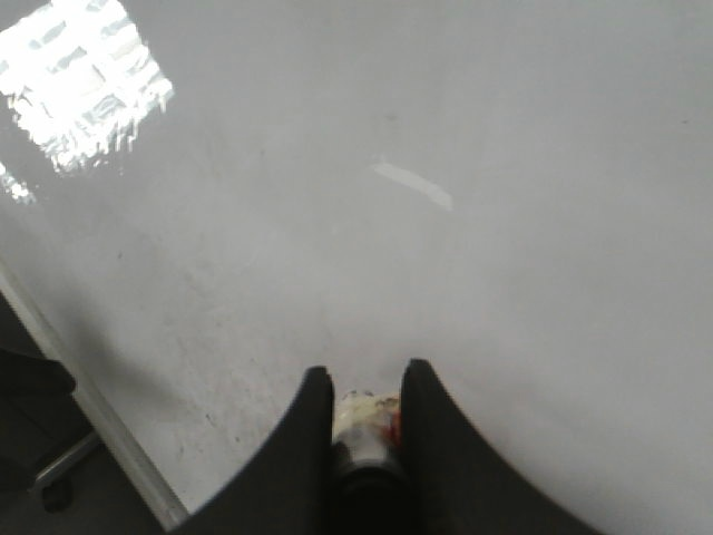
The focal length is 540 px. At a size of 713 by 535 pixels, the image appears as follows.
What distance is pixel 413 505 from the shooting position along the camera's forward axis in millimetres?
70

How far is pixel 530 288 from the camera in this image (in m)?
0.197

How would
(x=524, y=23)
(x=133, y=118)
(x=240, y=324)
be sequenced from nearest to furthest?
1. (x=524, y=23)
2. (x=240, y=324)
3. (x=133, y=118)

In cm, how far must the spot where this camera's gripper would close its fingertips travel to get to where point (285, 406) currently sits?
16.2

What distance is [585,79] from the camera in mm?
186

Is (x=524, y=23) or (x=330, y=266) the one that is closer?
(x=524, y=23)

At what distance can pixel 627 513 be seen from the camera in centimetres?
17.8

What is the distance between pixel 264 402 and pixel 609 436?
16.4 cm

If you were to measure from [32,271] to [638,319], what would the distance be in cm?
44.3

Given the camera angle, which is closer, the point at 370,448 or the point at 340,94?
the point at 370,448

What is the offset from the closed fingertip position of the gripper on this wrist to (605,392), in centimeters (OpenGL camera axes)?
(8.0, -1.3, -6.4)

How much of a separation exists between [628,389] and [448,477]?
0.431 ft

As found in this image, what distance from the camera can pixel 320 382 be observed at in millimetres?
101

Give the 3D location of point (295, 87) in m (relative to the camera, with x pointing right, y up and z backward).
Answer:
(-0.032, 0.082, -0.266)

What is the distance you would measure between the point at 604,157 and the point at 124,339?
1.005 feet

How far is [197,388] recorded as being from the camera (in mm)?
310

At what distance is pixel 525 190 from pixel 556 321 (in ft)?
0.158

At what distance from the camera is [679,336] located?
169 mm

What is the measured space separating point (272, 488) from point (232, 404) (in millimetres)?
235

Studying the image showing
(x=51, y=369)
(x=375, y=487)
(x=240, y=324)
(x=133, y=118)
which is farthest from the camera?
(x=133, y=118)

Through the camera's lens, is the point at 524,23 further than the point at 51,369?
No

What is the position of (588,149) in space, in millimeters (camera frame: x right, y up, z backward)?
(77, 36, -185)

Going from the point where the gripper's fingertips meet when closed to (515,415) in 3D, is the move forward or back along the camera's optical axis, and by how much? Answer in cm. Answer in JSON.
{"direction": "forward", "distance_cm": 8.3}

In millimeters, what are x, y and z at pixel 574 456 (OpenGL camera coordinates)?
(73, -68, -188)

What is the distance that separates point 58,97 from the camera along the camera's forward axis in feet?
1.366

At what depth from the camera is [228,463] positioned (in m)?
0.293

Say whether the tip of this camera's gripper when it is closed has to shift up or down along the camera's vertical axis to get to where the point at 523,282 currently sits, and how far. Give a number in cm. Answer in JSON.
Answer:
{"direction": "up", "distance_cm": 2.2}
